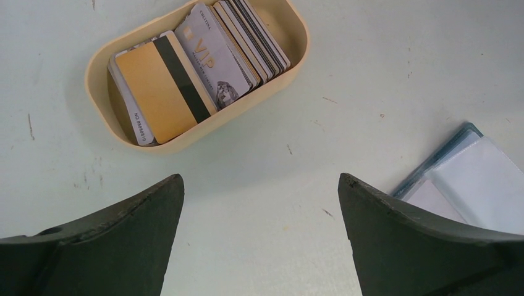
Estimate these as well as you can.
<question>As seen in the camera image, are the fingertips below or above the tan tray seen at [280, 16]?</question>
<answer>The fingertips appear below the tan tray seen at [280, 16] in the camera image.</answer>
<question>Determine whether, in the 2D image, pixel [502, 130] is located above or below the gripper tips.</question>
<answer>In the 2D image, pixel [502, 130] is above the gripper tips.</answer>
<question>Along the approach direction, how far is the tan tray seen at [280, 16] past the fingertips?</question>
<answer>Approx. 18.0 cm.</answer>
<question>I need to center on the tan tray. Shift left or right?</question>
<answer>The tan tray? right.</answer>
